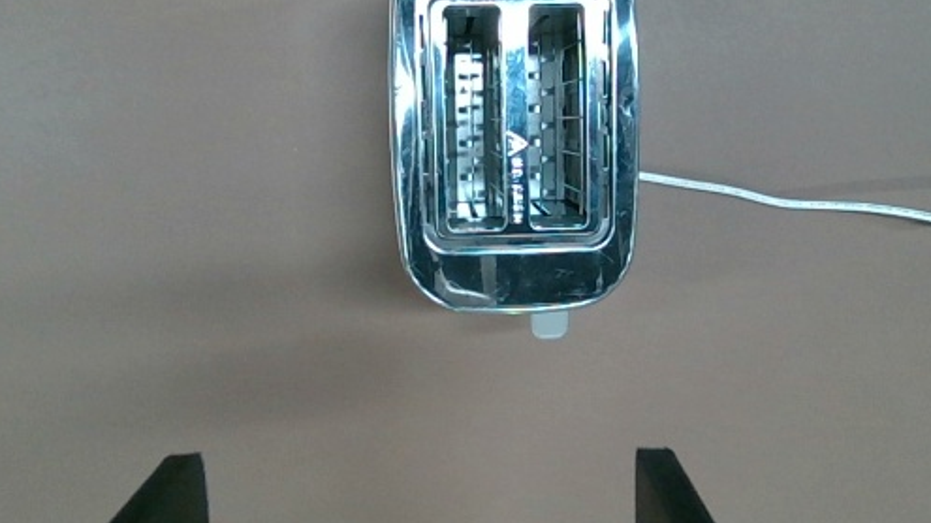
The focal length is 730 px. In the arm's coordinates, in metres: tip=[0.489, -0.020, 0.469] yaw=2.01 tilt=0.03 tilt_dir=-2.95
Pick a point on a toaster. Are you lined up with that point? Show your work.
Toaster: at (516, 140)
Where the gripper would land: (444, 253)
Gap right in the image ≈ 0.046 m
Gap up in the image ≈ 0.070 m
Image right, in the arm's axes = (cos(yaw), sin(yaw)) = (cos(2.01), sin(2.01)) = (-0.425, 0.905)
Image up, in the arm's axes = (-sin(yaw), cos(yaw)) = (-0.905, -0.425)
Move = gap right · image right + gap up · image up = 0.046 · (-0.425, 0.905) + 0.070 · (-0.905, -0.425) = (-0.083, 0.012) m
Goal = tip + move = (0.489, -0.020) + (-0.083, 0.012) = (0.406, -0.008) m
Distance to move = √((-0.083)² + 0.012²) = 0.084 m
Lined up (within 0.02 m)? 0.084 ≥ 0.02, so no
